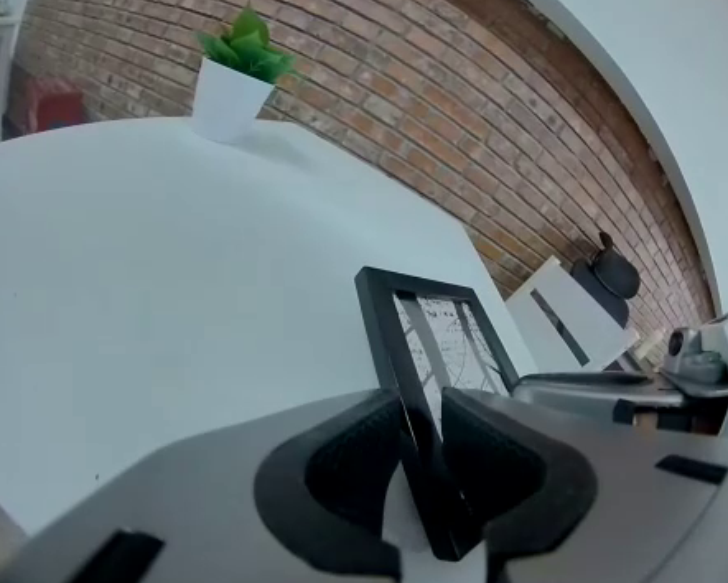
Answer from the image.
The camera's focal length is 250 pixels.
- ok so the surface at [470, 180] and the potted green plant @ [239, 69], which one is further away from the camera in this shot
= surface at [470, 180]
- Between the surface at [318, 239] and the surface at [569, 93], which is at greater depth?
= surface at [569, 93]
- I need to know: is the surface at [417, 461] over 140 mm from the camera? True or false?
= false
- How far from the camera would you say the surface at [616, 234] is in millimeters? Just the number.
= 655
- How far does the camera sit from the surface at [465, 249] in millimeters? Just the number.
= 501
